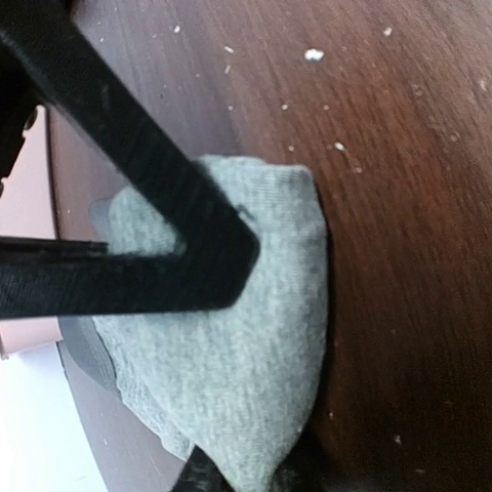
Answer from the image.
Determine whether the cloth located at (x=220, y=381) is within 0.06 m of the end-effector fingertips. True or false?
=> true
